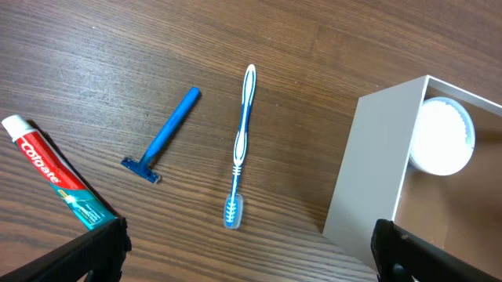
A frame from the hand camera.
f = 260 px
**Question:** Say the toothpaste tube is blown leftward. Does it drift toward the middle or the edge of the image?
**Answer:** The edge

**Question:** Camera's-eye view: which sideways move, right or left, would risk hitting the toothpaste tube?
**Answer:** Left

